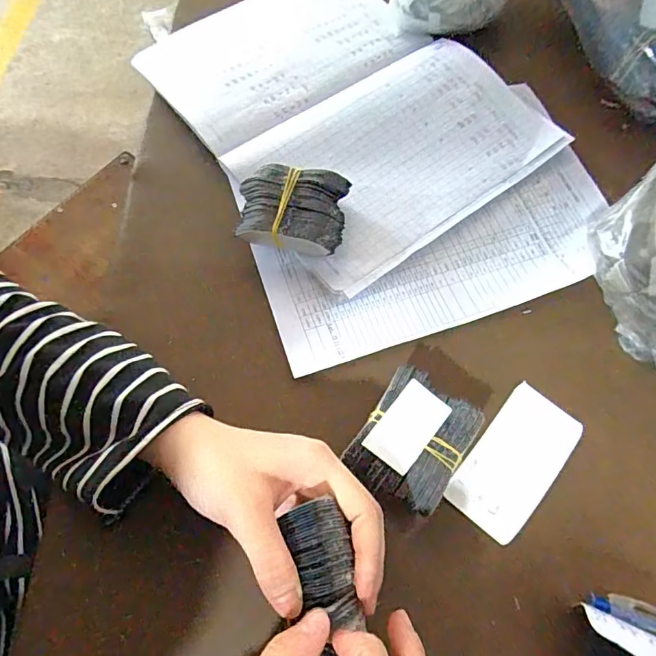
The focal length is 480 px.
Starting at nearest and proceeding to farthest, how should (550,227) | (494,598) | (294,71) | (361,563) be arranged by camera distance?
1. (361,563)
2. (494,598)
3. (550,227)
4. (294,71)

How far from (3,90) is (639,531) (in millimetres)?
1753

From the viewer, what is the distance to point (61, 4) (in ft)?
4.891

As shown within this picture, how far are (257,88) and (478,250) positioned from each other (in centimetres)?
25.0

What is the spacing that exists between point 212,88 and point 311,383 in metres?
0.292

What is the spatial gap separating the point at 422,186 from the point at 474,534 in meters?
0.268

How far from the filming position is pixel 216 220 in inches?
15.78

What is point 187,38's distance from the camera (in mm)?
472

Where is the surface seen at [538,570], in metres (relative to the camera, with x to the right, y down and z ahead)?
(0.129, 0.149, 0.295)

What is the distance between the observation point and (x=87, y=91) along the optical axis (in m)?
1.381

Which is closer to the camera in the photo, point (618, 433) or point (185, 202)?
point (618, 433)

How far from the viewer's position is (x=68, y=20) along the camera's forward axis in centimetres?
145.0

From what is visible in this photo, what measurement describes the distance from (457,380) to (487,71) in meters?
0.291

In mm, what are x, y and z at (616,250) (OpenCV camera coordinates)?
(179, -48, 296)

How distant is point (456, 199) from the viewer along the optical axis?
1.289 feet

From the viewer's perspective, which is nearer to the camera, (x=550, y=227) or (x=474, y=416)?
(x=474, y=416)

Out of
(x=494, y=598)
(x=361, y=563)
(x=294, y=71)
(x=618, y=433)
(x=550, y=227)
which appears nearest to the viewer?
(x=361, y=563)

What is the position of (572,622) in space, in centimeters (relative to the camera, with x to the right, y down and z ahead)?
(14.1, 17.0, 27.7)

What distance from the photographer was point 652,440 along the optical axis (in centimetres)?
33.0

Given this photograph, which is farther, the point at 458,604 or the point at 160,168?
the point at 160,168

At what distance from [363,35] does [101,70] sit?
126.8 cm

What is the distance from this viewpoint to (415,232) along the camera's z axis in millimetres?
383

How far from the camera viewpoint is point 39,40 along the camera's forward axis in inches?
56.02
